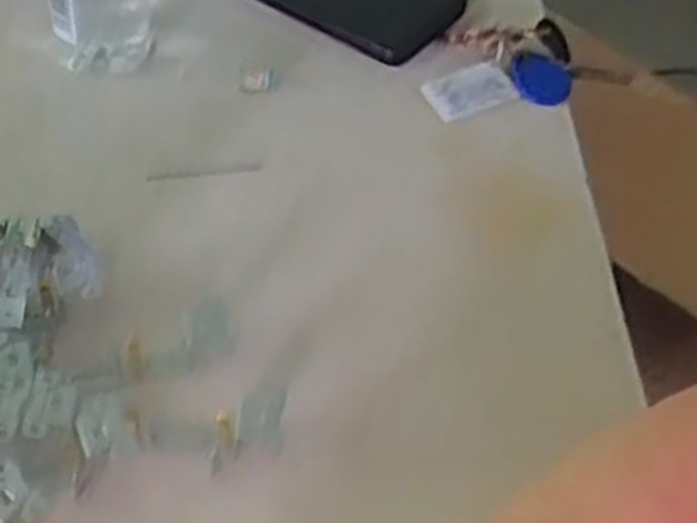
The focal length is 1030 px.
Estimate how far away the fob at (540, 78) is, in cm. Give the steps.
Opposite edges: (508, 76), (573, 76)
Physical span ~ 3.6 cm
Span in pixels = 573 - 508 = 65 px
Depth = focal length * physical span / span in pixels = 1030 * 3.6 / 65 = 57.0 cm
